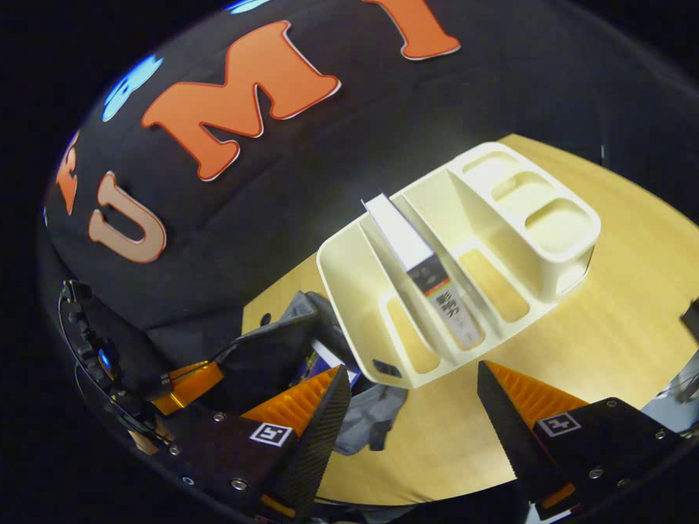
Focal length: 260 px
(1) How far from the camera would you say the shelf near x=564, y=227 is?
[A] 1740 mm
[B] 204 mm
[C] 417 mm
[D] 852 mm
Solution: [B]
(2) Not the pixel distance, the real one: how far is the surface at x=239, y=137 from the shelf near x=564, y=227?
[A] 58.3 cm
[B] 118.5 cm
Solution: [A]
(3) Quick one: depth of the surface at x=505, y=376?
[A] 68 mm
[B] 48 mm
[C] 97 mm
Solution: [C]
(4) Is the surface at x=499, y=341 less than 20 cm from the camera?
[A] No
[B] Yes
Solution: [A]
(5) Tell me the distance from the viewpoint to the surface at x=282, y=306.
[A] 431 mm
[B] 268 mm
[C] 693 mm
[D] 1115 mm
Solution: [C]
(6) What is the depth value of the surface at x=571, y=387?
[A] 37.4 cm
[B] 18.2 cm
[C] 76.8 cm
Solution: [B]
